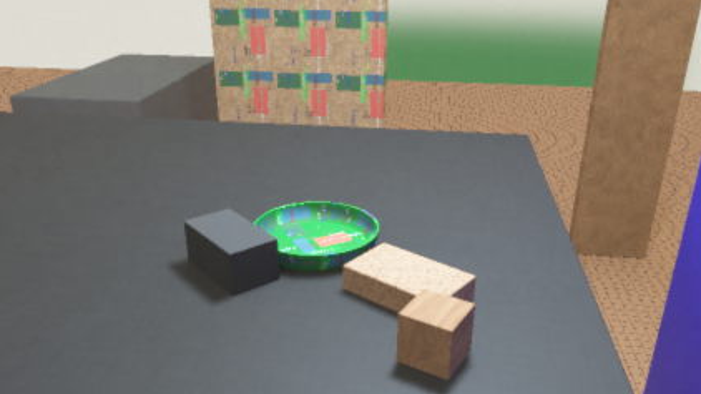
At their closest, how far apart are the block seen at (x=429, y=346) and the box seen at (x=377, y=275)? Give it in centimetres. 1cm
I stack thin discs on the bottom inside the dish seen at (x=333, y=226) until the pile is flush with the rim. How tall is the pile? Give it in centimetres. 2cm
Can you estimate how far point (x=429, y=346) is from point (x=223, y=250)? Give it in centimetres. 19cm
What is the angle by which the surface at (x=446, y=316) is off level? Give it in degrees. 0°
